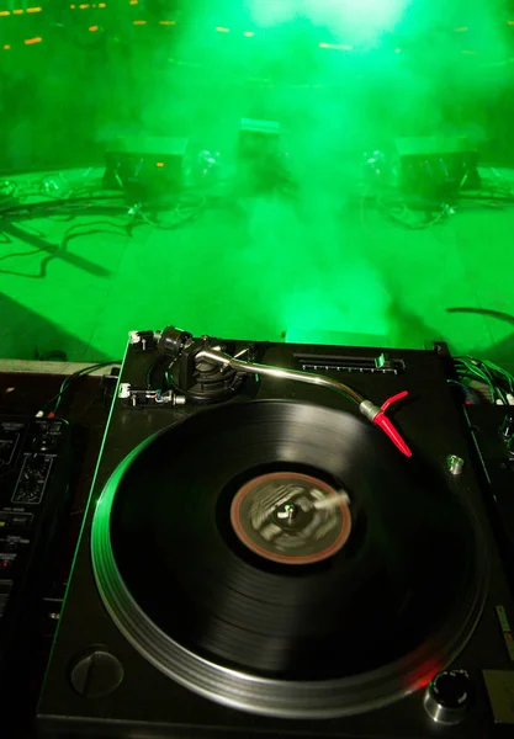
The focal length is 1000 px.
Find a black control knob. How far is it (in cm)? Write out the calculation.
Position in the image: (449, 696)
Opposite edges: (436, 722), (461, 670)
Size in pixels = √((461 - 436)² + (722 - 670)²) = 58 px
True size ≈ 4.2 cm
Depth = focal length · true size / size in pixels = 1000 · 4.2 / 58 = 72.4 cm
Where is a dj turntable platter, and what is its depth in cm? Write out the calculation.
Position in the image: (287, 561)
Opposite edges: (95, 520), (480, 601)
Size in pixels = √((480 - 95)² + (601 - 520)²) = 393 px
True size ≈ 32.8 cm
Depth = focal length · true size / size in pixels = 1000 · 32.8 / 393 = 83.5 cm
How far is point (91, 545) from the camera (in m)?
0.823
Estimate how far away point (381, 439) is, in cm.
92.6
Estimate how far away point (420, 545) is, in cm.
84.8
